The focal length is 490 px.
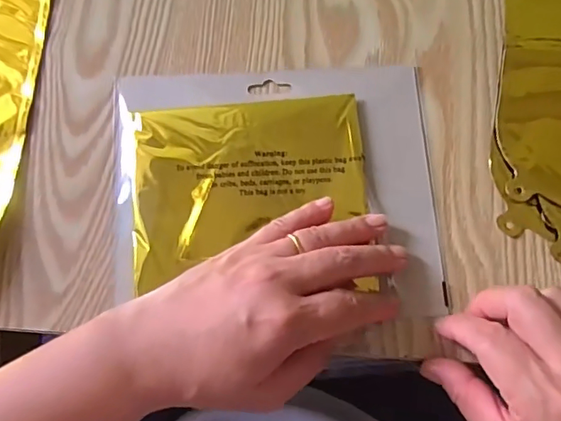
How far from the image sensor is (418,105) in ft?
1.05

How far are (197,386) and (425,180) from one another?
0.18 m

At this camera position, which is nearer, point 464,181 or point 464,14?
point 464,181

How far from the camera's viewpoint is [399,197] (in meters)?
0.30

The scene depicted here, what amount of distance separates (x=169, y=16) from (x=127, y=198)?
13.6 cm

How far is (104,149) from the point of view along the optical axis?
1.042 feet

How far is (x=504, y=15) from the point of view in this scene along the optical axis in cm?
33.9

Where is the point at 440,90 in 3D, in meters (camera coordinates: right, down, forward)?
(0.106, -0.080, 0.324)

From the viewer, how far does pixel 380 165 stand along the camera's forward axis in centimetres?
30.9

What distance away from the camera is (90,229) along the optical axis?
0.996ft

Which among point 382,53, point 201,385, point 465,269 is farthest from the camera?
point 382,53

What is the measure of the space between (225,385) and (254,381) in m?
0.01

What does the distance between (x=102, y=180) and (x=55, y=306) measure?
0.08m

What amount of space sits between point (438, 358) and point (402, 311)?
0.03m

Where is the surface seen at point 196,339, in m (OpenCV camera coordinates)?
(-0.039, 0.060, 0.231)

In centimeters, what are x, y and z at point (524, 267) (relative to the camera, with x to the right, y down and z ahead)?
(14.8, 3.5, 29.1)

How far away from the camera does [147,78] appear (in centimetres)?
33.1

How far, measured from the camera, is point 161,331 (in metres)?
0.24

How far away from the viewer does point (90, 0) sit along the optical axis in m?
0.35

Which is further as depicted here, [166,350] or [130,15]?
[130,15]

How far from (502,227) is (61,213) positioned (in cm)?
27.0

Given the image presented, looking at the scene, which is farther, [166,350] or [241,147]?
[241,147]

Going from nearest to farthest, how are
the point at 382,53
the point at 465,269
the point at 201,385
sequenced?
the point at 201,385
the point at 465,269
the point at 382,53
